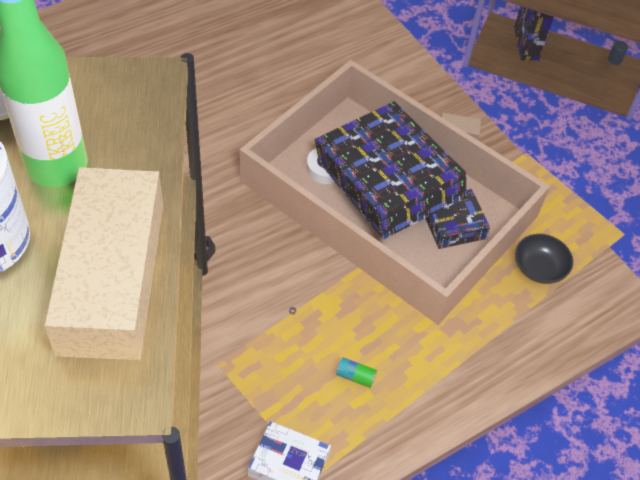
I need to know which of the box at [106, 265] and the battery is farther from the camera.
The more distant is the battery.
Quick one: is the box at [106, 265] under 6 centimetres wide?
Nope
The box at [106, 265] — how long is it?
My estimate is 17.3 centimetres.
